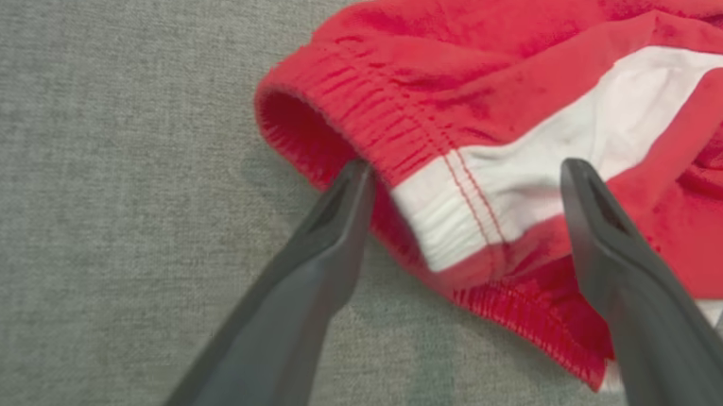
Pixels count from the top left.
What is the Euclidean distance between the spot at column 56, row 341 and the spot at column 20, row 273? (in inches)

My estimate is 0.7 inches.

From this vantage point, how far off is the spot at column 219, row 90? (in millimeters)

It's about 145 millimeters away.

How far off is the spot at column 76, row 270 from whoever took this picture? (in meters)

Approximately 0.125 meters.

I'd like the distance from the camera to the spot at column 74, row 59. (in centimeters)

The depth is 13.7 centimeters.

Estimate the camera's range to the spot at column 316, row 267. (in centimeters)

Somewhere near 8.3 centimeters.

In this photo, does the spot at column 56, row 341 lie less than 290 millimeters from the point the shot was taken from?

yes

